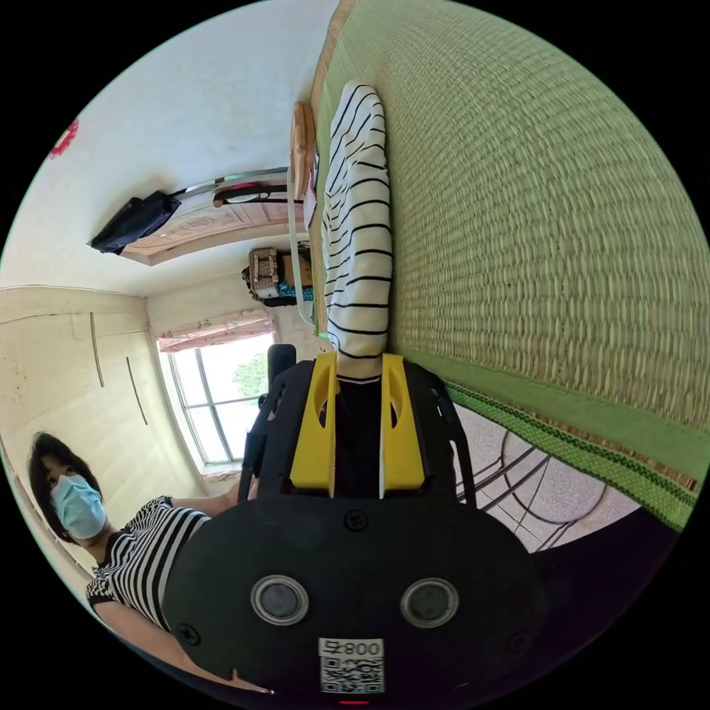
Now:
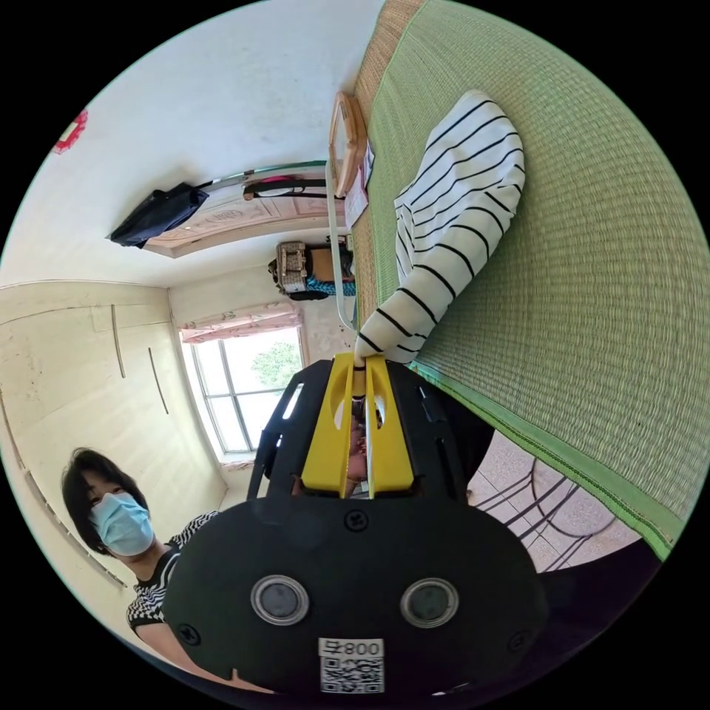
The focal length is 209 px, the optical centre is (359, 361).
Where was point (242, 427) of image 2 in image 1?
[221, 437]
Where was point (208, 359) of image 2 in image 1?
[186, 368]
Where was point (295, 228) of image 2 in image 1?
[266, 235]
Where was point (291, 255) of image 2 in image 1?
[262, 261]
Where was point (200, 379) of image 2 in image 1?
[177, 388]
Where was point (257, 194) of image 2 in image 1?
[226, 201]
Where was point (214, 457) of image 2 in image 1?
[194, 468]
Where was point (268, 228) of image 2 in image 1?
[240, 234]
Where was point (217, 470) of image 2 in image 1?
[198, 481]
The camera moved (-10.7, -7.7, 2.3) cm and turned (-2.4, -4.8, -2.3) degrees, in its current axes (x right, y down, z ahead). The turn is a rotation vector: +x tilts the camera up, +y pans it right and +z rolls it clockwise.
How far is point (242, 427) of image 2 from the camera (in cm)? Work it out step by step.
Match in image 1: (221, 437)
Lens distortion: too large to triangulate
Depth ≈ 328.6 cm
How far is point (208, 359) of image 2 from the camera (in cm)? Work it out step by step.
Match in image 1: (186, 368)
Lens distortion: too large to triangulate
Depth ≈ 283.0 cm
